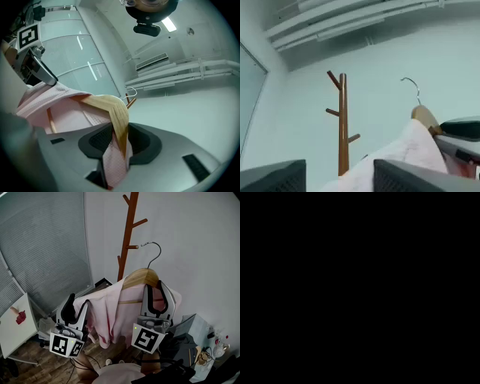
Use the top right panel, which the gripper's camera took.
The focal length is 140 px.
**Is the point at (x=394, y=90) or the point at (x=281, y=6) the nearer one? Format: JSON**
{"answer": "point at (x=394, y=90)"}

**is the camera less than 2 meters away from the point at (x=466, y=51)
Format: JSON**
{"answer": true}

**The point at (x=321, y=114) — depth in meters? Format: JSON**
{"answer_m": 1.054}

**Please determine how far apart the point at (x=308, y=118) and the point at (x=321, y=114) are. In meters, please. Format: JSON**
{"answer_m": 0.117}

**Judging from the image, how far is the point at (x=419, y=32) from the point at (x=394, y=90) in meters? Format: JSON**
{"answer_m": 0.743}

